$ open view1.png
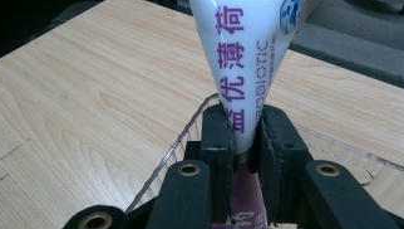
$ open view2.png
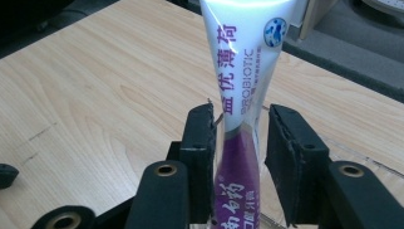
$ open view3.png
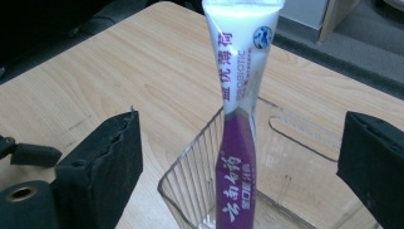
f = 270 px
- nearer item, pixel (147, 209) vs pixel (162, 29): pixel (147, 209)
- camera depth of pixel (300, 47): 134.3 cm
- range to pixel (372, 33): 136.6 cm
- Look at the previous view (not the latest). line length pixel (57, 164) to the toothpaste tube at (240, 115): 22.8 cm
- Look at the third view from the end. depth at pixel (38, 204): 23.1 cm
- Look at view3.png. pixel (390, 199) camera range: 7.2 cm
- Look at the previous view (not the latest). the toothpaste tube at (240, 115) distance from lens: 10.3 cm
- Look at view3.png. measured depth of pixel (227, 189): 18.6 cm
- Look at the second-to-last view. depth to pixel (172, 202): 6.0 cm
